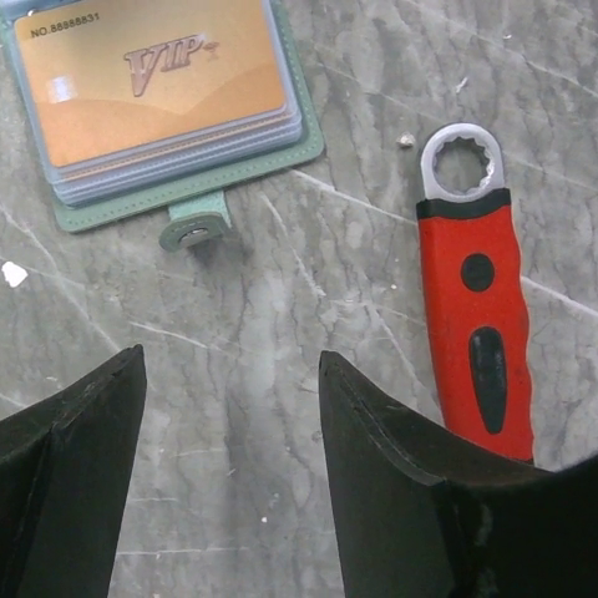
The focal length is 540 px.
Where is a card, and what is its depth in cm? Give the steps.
Location: (148, 69)
Opposite edges: (31, 93), (272, 37)
Apparent size = √((272 - 31)² + (93 - 37)²) = 247 px
True size ≈ 8.6 cm
Depth = focal length · true size / apparent size = 540 · 8.6 / 247 = 18.8 cm
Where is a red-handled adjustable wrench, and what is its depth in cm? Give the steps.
Location: (469, 242)
Opposite edges: (425, 300), (521, 288)
Apparent size = √((521 - 425)² + (300 - 288)²) = 97 px
True size ≈ 3.4 cm
Depth = focal length · true size / apparent size = 540 · 3.4 / 97 = 18.9 cm
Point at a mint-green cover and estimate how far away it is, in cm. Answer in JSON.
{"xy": [79, 218], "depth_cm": 20.4}
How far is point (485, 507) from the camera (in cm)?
4.5
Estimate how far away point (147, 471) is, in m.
0.219
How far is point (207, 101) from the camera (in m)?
0.188
